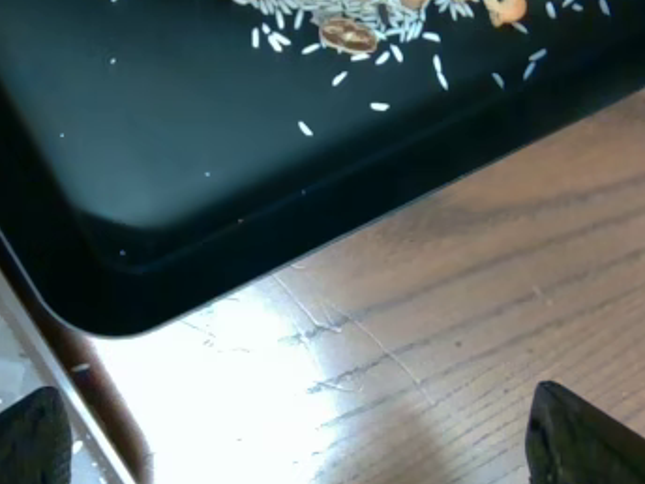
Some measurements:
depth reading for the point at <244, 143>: 21.5 centimetres
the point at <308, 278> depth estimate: 23.4 centimetres
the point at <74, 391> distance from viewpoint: 22.2 centimetres
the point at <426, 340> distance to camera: 24.9 centimetres
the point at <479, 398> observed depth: 26.0 centimetres
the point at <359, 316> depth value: 24.1 centimetres
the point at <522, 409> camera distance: 26.4 centimetres
